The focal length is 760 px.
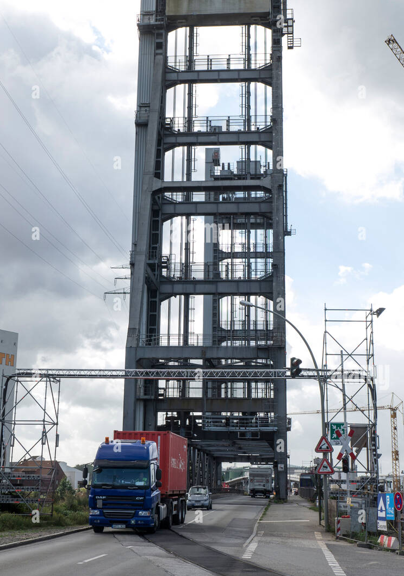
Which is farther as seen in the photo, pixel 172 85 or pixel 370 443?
pixel 172 85

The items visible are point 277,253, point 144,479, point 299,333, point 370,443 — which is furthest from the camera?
point 277,253

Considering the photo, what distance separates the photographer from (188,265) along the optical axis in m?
59.4

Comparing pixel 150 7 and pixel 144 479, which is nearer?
pixel 144 479

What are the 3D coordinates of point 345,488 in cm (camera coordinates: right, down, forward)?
(729, 1018, 3897)

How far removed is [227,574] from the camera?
47.8 feet

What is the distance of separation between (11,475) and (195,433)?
83.3 feet

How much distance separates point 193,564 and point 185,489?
747 inches

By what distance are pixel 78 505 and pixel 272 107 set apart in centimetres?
3251

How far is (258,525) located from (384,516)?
10.4 metres

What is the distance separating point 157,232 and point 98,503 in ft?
111

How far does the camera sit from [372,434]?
4013 cm

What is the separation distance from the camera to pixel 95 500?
2538 cm

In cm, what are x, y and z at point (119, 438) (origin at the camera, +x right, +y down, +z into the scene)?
(-320, 582, 2959)

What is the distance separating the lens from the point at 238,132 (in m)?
57.2

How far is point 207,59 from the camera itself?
59455mm

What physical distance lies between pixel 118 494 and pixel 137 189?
117 feet

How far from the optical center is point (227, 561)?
1750 cm

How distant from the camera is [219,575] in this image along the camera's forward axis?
14386 millimetres

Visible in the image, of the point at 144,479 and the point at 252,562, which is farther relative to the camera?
the point at 144,479

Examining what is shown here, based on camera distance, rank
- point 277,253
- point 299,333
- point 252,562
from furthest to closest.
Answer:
1. point 277,253
2. point 299,333
3. point 252,562

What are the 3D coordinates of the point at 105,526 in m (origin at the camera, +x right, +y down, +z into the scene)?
(-3.21, 7.92, 25.57)

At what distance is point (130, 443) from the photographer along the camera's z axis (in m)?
26.3
